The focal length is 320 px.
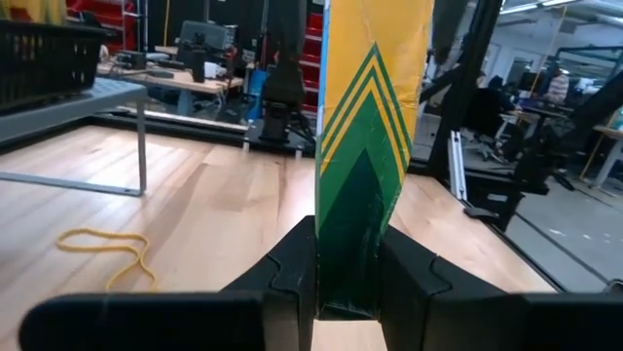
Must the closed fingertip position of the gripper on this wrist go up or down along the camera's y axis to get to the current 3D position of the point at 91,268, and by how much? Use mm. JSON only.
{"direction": "down", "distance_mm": 59}

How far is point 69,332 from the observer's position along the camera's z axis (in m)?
0.035

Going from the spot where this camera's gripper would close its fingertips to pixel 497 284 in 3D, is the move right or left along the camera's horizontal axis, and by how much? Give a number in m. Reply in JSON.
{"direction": "right", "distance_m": 0.200}

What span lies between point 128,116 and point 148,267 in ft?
1.617

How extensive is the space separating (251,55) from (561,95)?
3713 mm

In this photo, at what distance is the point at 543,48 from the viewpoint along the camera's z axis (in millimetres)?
3735

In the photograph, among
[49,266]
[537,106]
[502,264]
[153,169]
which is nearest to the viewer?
[49,266]

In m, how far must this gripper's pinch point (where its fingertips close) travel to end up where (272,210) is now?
0.326

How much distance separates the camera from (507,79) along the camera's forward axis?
3.882 m

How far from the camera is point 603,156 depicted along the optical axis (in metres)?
3.742

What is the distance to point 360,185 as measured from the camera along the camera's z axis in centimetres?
8.0

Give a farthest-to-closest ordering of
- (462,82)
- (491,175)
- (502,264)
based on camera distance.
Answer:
(491,175)
(462,82)
(502,264)

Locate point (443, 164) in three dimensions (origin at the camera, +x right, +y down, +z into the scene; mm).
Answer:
(280, -31, 681)

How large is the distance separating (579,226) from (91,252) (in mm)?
3680

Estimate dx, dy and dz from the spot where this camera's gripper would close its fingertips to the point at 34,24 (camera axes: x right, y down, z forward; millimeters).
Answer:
(-184, -114, 85)

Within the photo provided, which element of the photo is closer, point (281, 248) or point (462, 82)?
point (281, 248)

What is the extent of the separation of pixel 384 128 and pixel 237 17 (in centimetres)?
457.2

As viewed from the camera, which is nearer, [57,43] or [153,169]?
[57,43]

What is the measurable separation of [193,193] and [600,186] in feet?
16.248

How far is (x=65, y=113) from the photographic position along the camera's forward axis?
238mm

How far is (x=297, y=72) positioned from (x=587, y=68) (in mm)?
4560

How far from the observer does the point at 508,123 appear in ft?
12.935

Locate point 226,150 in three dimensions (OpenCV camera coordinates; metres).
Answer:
(-0.172, -0.055, 0.618)

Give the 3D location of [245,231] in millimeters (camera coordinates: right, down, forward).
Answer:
(-80, 62, 368)

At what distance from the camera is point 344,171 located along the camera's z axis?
0.079m

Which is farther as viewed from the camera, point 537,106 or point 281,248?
point 537,106

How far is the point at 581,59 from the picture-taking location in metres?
3.638
